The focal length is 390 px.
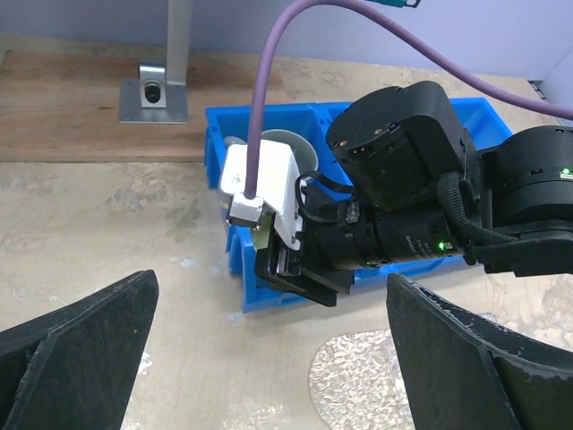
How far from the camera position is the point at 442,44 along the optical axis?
2.674ft

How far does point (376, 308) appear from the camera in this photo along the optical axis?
497mm

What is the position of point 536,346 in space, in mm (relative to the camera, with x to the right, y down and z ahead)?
(52, 27, 78)

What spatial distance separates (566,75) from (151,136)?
94.6cm

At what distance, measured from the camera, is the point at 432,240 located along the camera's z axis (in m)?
0.25

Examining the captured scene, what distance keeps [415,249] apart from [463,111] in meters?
0.46

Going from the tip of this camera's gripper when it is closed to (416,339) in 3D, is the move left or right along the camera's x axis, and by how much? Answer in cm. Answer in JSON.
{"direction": "right", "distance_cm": 4.4}

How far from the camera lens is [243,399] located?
15.98 inches

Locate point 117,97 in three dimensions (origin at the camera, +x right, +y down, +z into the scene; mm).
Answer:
(-260, -181, 595)

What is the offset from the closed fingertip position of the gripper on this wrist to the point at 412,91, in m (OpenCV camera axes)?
(0.075, -0.093, 0.064)

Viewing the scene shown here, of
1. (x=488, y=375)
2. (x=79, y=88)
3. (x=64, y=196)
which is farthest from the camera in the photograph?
(x=79, y=88)

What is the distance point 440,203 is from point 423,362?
15.3 cm

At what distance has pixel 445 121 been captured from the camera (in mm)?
206

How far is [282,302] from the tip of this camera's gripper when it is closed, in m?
0.31

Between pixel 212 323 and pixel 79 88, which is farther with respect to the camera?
pixel 79 88

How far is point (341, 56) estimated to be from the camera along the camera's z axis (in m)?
0.80

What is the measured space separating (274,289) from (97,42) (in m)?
0.56

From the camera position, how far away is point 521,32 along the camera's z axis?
824 millimetres

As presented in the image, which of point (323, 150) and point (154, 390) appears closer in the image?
point (154, 390)

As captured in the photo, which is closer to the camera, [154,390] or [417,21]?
[154,390]

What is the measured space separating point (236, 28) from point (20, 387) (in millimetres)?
738

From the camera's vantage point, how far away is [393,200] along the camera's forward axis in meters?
0.24

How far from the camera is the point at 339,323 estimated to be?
47.5cm

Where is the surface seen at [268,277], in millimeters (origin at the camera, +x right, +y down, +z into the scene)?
(-14, 47, 292)

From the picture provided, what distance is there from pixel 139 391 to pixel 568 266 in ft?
1.26

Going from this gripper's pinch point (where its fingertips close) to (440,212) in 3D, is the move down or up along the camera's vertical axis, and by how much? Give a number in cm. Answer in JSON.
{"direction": "up", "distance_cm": 2.6}

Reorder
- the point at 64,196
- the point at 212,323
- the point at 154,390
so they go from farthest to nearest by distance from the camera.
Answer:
1. the point at 64,196
2. the point at 212,323
3. the point at 154,390
